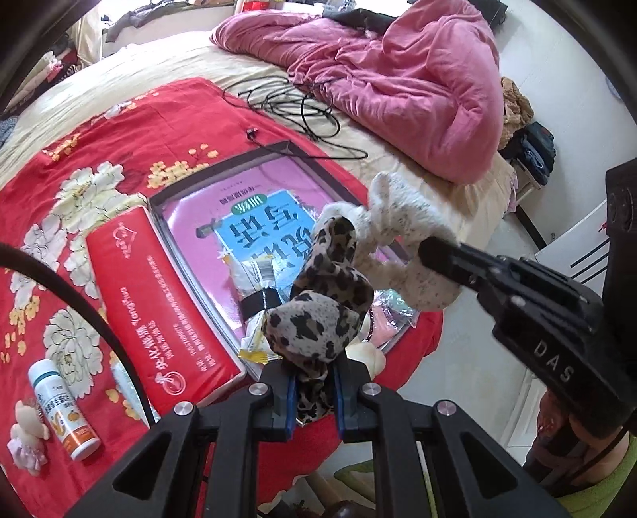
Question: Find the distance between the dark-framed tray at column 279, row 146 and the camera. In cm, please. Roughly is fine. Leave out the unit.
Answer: 33

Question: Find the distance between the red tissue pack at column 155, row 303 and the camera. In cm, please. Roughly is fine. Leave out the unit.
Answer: 15

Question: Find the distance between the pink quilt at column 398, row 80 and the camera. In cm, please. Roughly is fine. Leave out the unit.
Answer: 37

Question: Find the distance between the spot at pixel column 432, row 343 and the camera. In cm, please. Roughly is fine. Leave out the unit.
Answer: 31

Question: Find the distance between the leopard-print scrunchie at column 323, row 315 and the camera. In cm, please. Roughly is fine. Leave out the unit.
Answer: 8

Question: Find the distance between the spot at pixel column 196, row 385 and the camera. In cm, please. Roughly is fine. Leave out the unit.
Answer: 14

